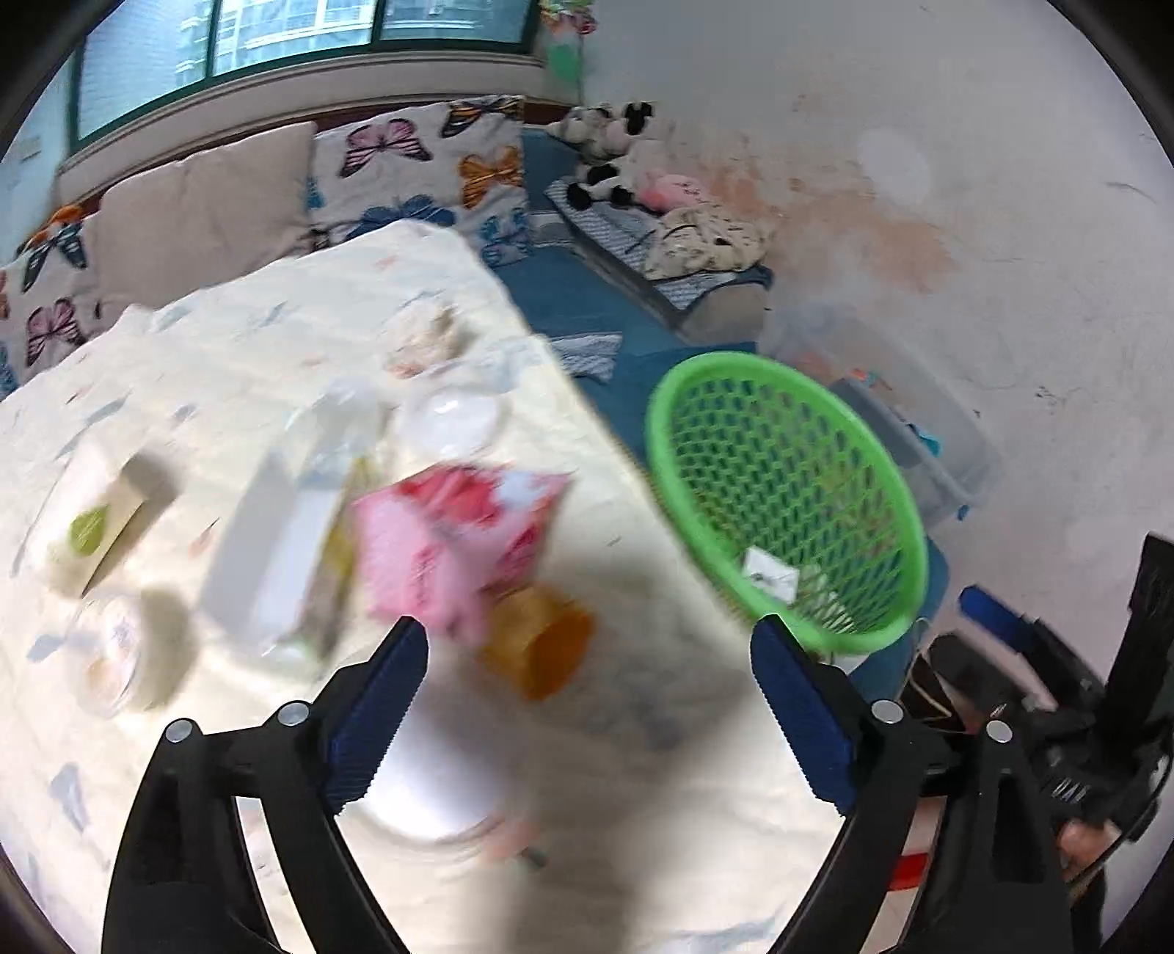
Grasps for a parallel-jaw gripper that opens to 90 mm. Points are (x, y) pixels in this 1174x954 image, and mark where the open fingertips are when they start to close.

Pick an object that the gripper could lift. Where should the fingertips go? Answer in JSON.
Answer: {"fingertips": [[363, 354], [475, 332]]}

